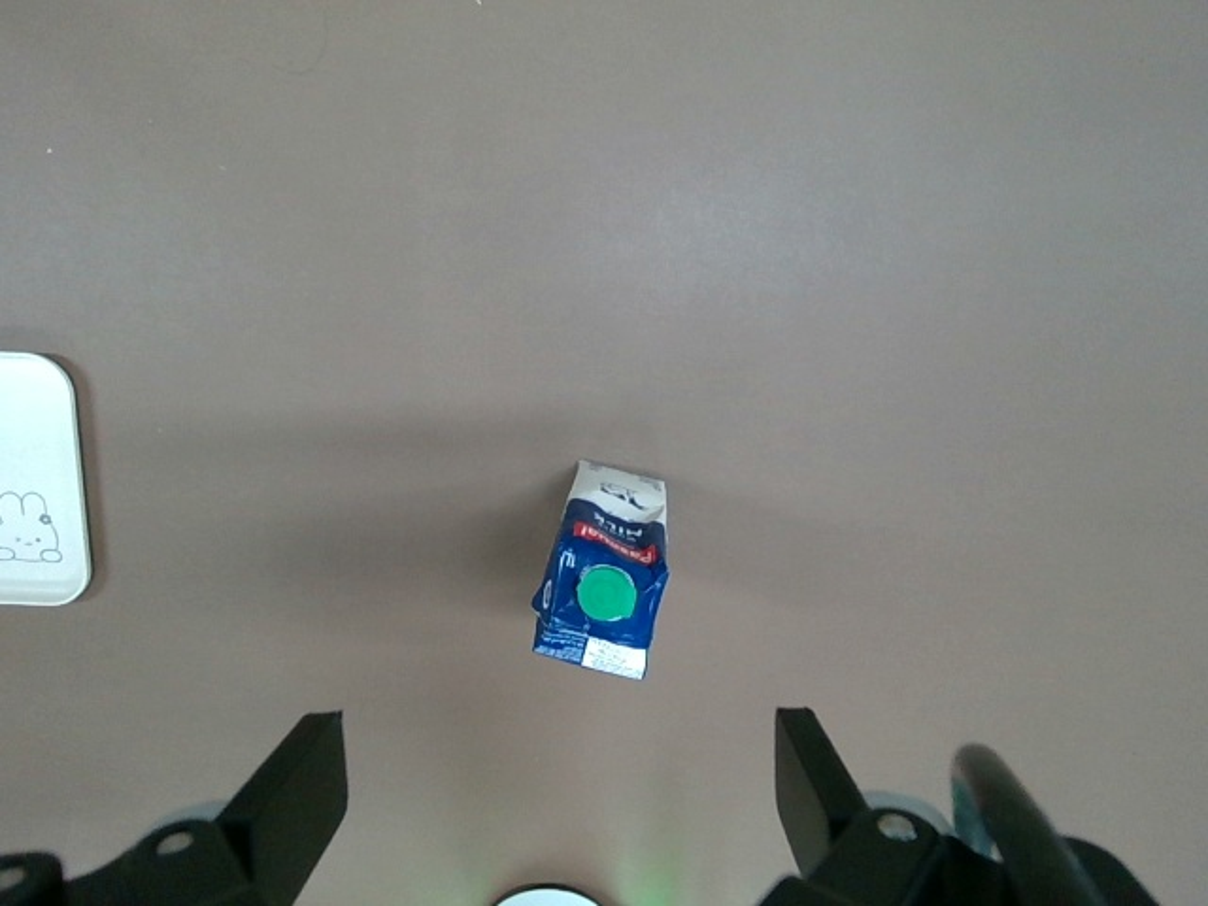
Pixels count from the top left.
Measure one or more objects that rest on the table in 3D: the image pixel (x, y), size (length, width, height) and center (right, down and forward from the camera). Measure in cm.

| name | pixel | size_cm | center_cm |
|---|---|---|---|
| blue milk carton | [597, 603] | [8.8, 7.2, 20.9] | [0.0, 6.7, 52.6] |

